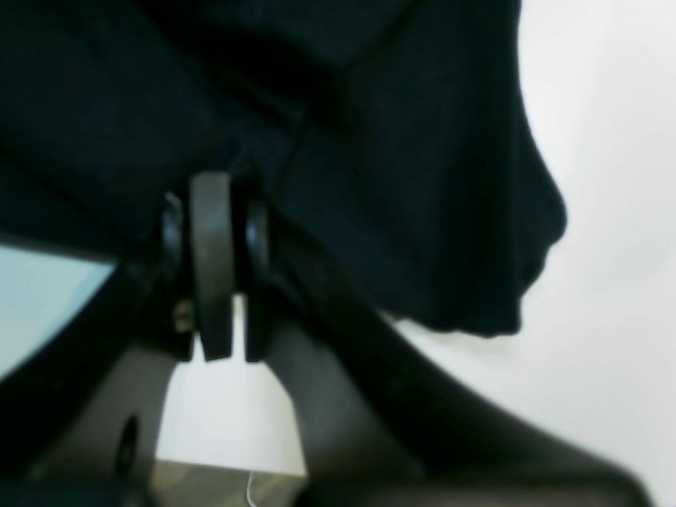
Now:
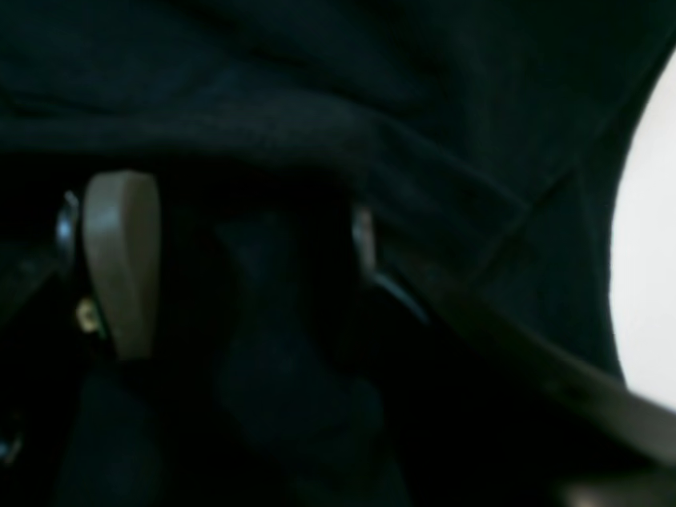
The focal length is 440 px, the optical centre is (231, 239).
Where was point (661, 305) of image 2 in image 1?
[548, 39]
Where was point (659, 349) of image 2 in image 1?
[544, 77]
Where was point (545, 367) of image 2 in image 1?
on the gripper
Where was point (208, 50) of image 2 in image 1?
out of view
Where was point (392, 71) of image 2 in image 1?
out of view
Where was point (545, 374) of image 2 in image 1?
on the gripper
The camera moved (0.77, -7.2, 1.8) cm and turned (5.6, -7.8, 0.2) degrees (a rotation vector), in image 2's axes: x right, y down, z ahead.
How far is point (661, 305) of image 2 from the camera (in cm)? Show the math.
Same point in image 1: (548, 39)
Lens distortion: too large to triangulate
Estimated depth ~ 11.9 cm
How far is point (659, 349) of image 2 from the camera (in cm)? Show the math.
Same point in image 1: (544, 77)
Lens distortion: too large to triangulate
Estimated depth ~ 11.9 cm
